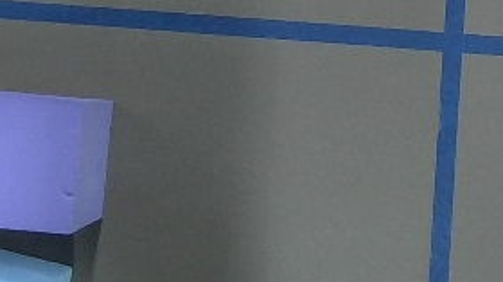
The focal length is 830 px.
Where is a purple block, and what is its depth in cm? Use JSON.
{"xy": [26, 155], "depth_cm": 37.2}
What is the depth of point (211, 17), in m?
0.43
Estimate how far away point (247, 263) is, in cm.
42.1
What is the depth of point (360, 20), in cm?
43.0
